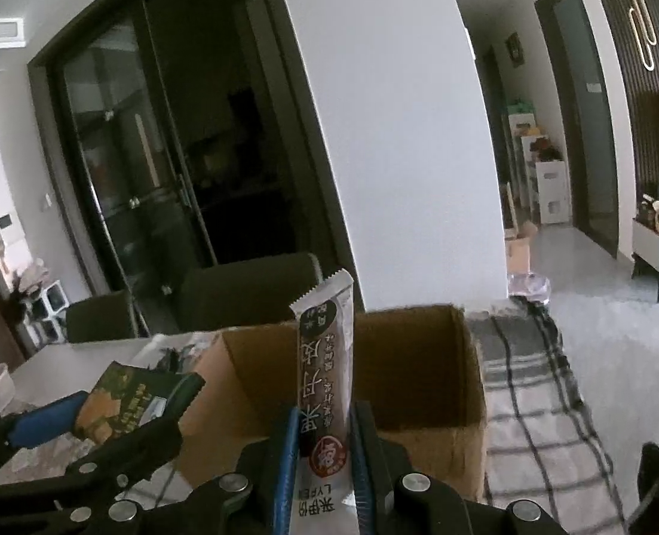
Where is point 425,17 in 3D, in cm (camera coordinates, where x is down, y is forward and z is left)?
(-89.7, 105.3, -33.4)

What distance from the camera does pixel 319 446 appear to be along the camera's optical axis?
0.106 metres

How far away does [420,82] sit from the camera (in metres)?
1.150

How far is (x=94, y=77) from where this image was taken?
4.878 feet

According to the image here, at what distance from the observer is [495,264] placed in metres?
1.330

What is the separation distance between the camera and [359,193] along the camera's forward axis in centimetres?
134.4

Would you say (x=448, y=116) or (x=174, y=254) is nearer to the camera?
(x=448, y=116)

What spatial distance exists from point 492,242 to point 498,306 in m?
0.838

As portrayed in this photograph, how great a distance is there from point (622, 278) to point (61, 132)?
3.510 m

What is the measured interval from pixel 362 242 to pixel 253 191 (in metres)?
0.578

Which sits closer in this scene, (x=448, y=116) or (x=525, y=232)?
(x=448, y=116)

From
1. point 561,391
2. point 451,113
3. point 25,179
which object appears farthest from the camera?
point 25,179

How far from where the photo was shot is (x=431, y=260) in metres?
1.380

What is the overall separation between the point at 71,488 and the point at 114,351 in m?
0.867

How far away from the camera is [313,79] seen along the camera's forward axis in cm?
121.9

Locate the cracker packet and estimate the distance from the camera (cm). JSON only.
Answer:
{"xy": [125, 402], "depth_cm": 14.6}

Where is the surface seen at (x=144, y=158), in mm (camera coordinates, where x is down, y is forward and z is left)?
(-565, 1613, 906)

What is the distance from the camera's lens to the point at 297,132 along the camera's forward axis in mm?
1429
